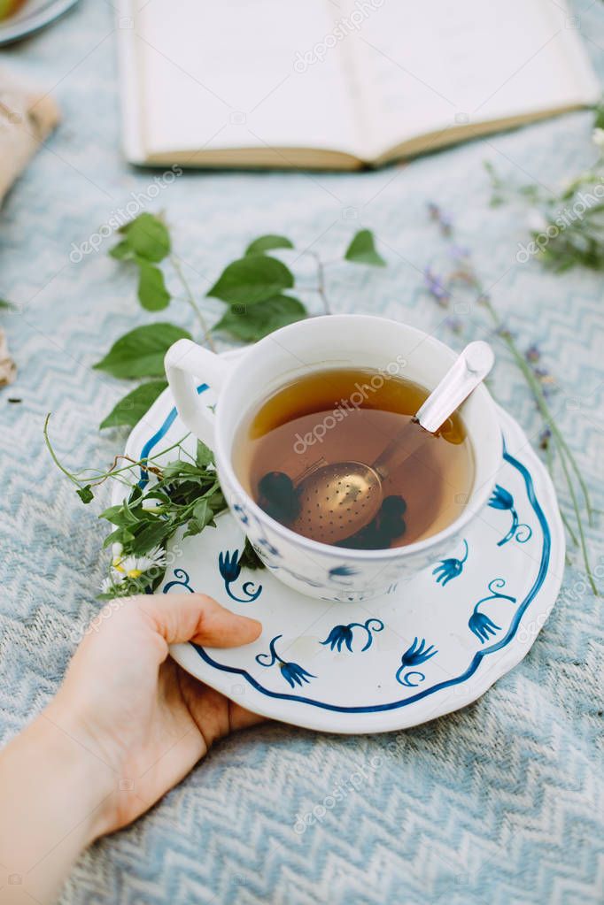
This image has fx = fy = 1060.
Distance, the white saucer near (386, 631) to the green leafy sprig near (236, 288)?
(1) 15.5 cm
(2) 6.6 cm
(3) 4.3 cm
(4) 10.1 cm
1
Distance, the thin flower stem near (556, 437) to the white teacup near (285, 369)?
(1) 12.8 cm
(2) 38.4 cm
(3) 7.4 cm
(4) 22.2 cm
1
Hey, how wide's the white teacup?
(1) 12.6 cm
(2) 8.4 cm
2
